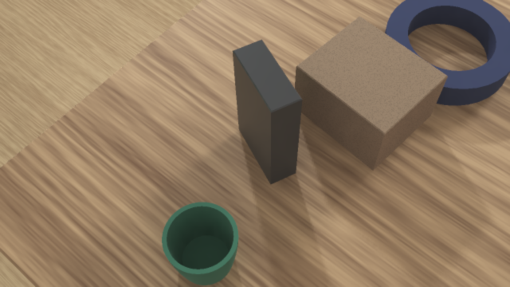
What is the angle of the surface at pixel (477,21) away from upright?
1°
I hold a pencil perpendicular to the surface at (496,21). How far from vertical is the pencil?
0°
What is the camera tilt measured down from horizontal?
58°
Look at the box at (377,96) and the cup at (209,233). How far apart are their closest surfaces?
11.9 centimeters
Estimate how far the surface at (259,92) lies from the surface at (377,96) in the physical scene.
10.4 centimeters
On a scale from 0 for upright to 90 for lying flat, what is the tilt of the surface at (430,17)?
0°
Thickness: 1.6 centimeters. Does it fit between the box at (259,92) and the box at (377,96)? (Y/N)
Y
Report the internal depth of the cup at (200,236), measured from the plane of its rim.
4.0 centimeters
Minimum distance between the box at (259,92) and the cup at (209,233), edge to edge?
5.2 centimeters
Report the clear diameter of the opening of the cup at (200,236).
4.6 centimeters
